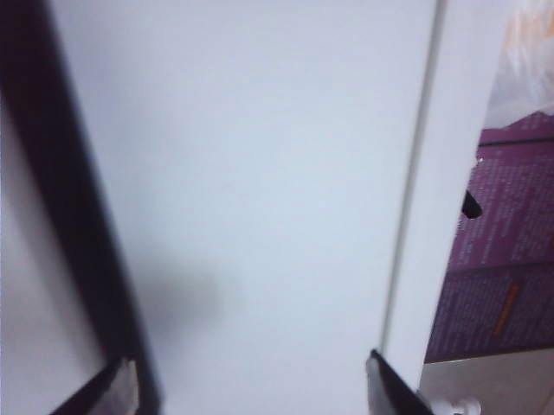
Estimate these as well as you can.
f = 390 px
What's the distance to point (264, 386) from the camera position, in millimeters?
The depth is 171 mm.

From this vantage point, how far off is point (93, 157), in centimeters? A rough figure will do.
Depth: 11 cm.

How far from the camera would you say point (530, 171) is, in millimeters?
Looks like 1045 mm.

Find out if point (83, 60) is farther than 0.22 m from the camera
No

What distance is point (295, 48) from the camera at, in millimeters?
About 99 mm.

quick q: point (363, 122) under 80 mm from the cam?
No

